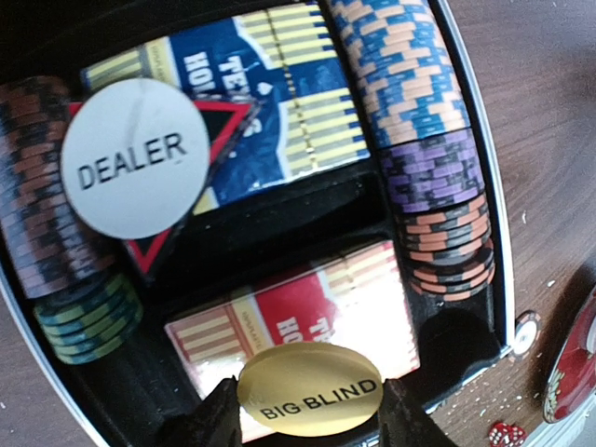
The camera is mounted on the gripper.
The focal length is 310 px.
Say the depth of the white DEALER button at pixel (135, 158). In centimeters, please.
7.8 cm.
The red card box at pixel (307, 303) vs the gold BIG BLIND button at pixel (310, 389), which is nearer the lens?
The gold BIG BLIND button.
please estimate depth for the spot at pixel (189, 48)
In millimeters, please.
89 mm.
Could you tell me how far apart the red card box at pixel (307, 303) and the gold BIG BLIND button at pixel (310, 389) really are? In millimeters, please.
33 mm.
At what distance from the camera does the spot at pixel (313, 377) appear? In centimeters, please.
8.6 cm.
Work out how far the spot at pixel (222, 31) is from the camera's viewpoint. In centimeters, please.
9.0 cm.
